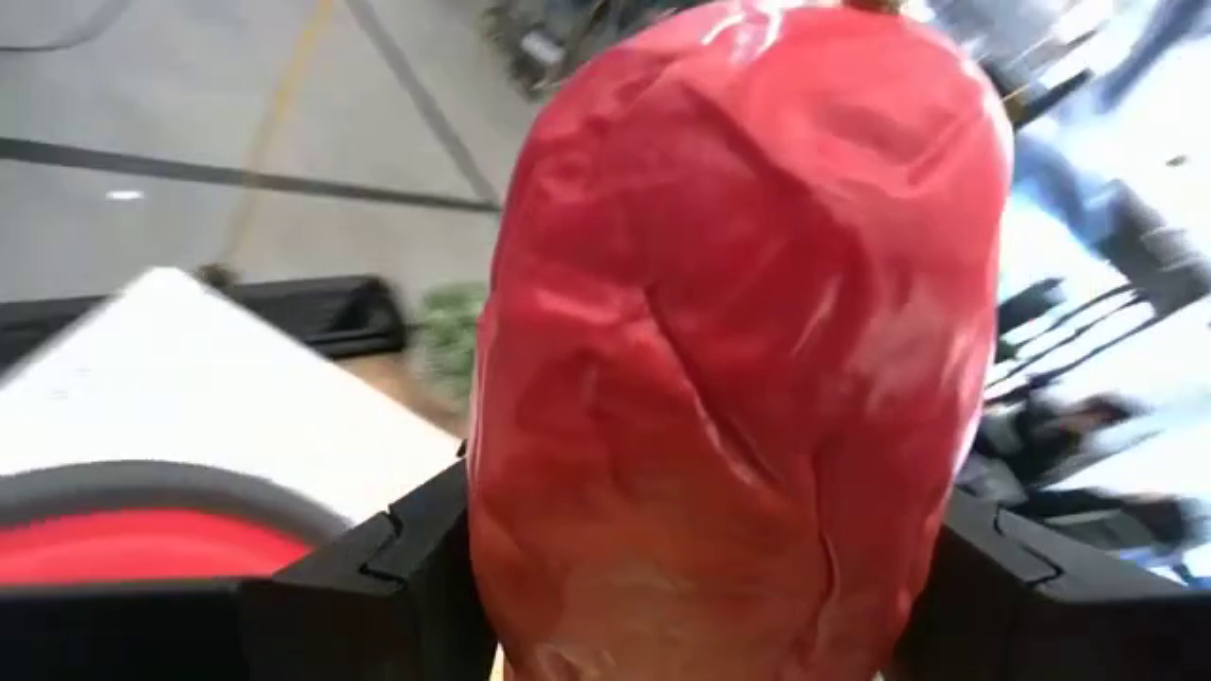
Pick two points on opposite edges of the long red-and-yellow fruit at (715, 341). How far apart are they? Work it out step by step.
Real size ≈ 5.6 cm
Edges: (481, 322), (990, 364)
Size in the image = √((990 − 481)² + (364 − 322)²) = 511 px
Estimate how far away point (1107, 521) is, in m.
2.939
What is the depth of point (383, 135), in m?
2.508
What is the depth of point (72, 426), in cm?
26.2
